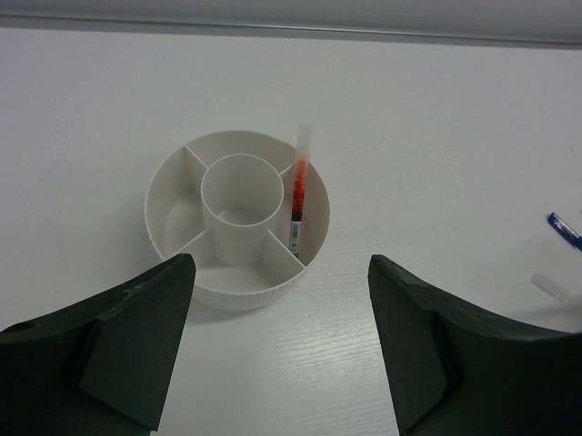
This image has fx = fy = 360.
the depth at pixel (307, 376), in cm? 32.3 centimetres
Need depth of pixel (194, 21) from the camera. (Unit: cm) 52.5 centimetres
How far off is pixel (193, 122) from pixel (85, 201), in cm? 14.9 centimetres
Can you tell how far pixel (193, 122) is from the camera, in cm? 42.3 centimetres
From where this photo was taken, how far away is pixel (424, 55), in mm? 549 millimetres
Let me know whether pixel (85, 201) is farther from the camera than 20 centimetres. yes
